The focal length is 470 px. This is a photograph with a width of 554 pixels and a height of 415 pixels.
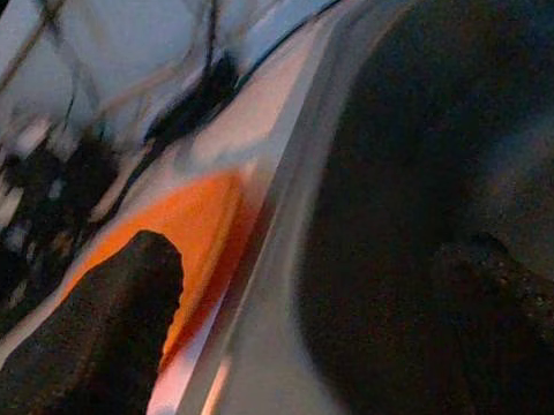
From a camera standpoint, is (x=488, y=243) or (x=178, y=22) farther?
(x=178, y=22)

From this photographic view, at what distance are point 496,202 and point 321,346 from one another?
251 millimetres

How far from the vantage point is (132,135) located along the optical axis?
649 millimetres

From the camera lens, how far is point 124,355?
0.229 ft

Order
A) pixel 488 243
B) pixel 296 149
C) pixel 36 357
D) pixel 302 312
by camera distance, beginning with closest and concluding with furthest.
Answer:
pixel 36 357
pixel 488 243
pixel 302 312
pixel 296 149

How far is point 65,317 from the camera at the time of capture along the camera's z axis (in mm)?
68

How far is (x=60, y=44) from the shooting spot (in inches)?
22.35

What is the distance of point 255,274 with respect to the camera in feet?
0.73

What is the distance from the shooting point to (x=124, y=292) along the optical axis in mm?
74

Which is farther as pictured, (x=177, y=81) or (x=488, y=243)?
(x=177, y=81)

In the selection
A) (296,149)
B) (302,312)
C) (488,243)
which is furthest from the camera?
(296,149)

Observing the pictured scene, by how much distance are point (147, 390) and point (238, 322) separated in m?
0.13

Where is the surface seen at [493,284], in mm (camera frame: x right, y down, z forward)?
(37, 13, 78)

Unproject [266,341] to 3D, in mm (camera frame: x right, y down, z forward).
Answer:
(-4, 54, 183)

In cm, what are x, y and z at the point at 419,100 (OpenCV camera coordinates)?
(10.6, -8.0, 34.4)

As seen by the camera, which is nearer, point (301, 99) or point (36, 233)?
point (301, 99)

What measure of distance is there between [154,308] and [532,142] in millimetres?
366

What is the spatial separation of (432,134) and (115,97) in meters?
0.44

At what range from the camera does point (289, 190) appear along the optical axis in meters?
0.26

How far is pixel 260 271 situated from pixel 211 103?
1.078 ft

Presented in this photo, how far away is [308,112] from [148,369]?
270 mm

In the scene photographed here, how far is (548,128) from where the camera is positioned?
1.177 ft

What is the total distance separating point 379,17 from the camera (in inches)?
14.25
